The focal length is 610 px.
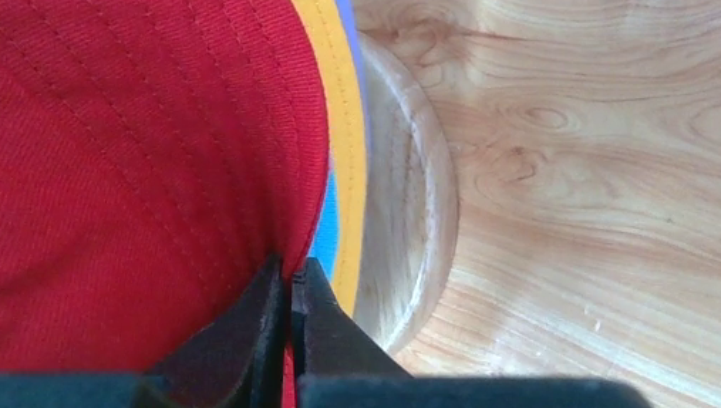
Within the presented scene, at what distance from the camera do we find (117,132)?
12.8cm

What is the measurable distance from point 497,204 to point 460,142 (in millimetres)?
25

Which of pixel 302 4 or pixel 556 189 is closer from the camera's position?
pixel 302 4

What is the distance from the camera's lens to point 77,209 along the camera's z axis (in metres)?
0.128

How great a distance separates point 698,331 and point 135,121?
170 millimetres

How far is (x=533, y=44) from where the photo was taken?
0.667ft

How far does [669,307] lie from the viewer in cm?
19.2

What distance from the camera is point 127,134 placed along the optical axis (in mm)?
129

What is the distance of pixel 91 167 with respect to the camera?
129 millimetres

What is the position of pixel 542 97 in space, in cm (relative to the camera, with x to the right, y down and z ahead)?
(5.9, -3.5, 20.4)

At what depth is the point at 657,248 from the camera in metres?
0.192

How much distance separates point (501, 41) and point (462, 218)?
62mm

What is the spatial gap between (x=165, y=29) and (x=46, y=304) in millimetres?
64

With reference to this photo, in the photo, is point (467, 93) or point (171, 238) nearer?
point (171, 238)

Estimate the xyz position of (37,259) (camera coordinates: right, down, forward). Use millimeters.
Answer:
(-68, 12, 125)

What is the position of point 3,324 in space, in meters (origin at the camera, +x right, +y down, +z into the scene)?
(-0.074, 0.025, 0.122)

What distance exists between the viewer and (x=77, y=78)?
12.3cm

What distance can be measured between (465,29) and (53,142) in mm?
144

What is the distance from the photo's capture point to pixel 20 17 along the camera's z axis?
0.381ft

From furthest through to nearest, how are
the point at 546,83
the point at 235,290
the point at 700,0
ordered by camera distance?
the point at 546,83 → the point at 700,0 → the point at 235,290

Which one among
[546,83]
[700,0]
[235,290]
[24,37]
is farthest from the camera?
[546,83]

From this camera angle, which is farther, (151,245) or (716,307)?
(716,307)

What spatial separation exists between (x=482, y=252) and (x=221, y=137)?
0.389 ft
